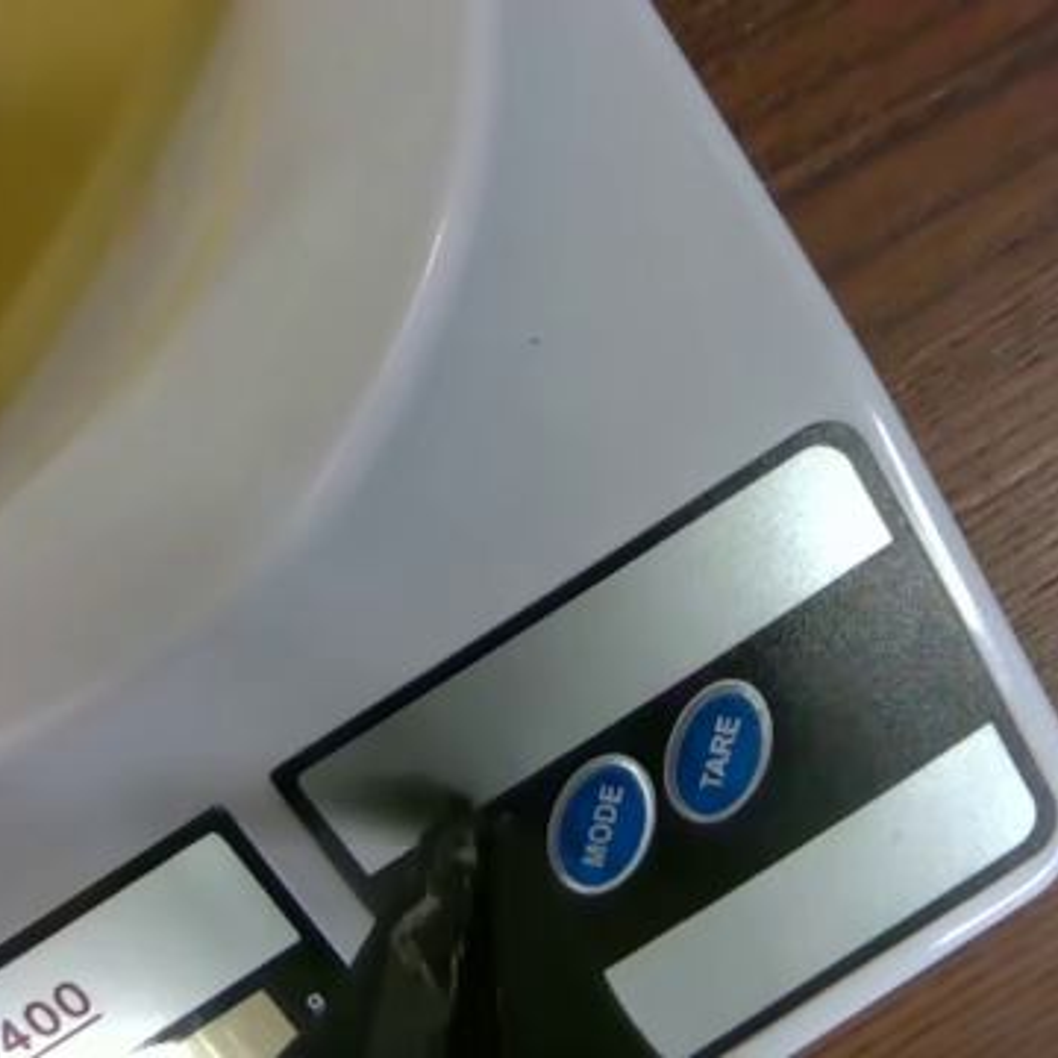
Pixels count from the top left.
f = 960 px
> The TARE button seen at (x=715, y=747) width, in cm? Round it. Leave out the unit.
1
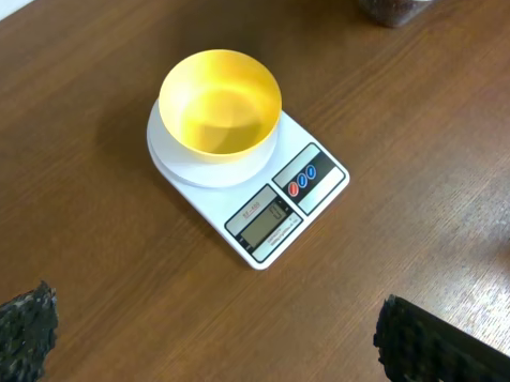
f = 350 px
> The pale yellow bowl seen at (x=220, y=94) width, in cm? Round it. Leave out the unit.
12
